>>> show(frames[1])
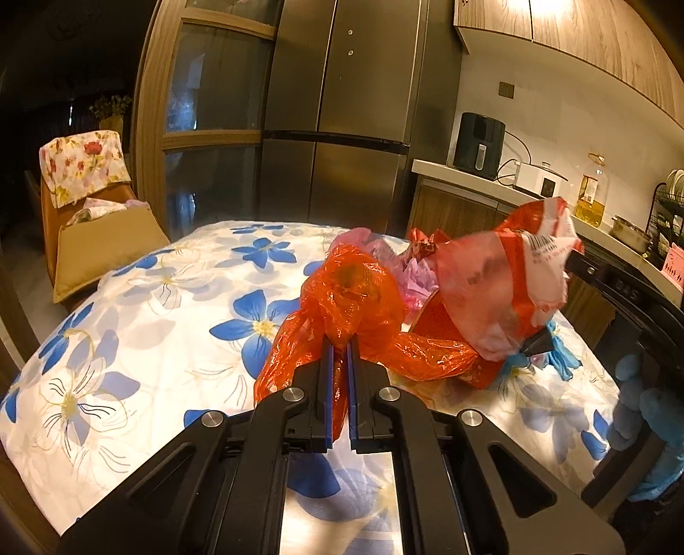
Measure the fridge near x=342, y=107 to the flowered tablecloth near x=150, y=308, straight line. ~926mm
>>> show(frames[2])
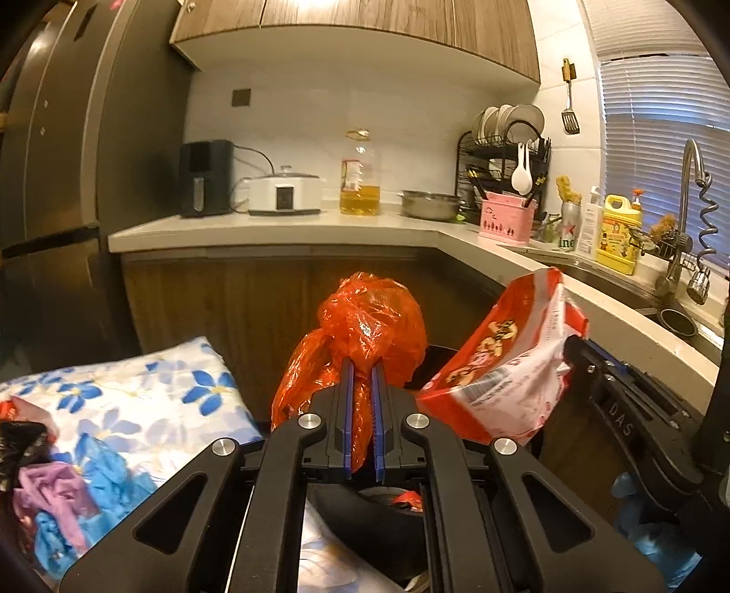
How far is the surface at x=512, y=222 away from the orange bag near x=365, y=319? ~712mm
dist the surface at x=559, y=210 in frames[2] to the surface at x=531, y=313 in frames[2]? ~1008mm
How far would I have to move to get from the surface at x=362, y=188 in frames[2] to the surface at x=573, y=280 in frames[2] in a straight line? ~815mm
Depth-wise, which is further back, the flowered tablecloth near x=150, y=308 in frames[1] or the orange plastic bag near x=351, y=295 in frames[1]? the flowered tablecloth
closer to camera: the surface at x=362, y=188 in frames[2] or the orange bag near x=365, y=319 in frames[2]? the orange bag near x=365, y=319 in frames[2]
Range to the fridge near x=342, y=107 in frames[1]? ~827mm
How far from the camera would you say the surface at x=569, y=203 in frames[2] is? ~746mm
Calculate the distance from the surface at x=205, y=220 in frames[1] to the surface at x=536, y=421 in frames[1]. ~1359mm
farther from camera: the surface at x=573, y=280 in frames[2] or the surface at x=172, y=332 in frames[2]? the surface at x=172, y=332 in frames[2]
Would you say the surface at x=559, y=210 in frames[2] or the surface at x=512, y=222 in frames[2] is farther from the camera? the surface at x=559, y=210 in frames[2]
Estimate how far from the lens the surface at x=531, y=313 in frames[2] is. ~180mm
